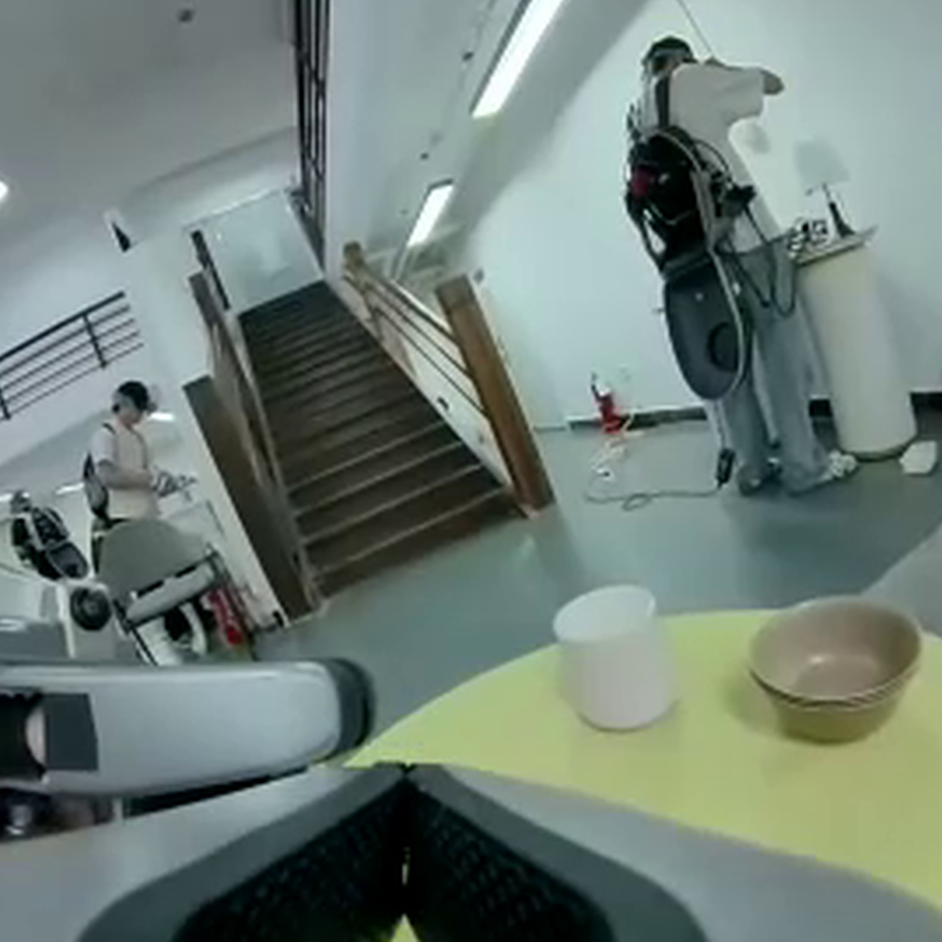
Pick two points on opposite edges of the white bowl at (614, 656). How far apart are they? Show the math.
True size ≈ 8.2 cm
Opposite edges: (560, 672), (666, 646)
Apparent size = √((666 − 560)² + (672 − 646)²) = 109 px
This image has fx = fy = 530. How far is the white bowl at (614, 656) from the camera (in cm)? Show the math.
Depth = focal length × true size / apparent size = 530 × 8.2 / 109 = 39.9 cm
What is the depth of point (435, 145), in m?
3.42
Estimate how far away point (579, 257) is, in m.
3.36
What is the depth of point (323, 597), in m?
2.66
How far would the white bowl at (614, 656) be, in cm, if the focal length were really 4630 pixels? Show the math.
Depth = focal length × true size / apparent size = 4630 × 8.2 / 109 = 348.3 cm
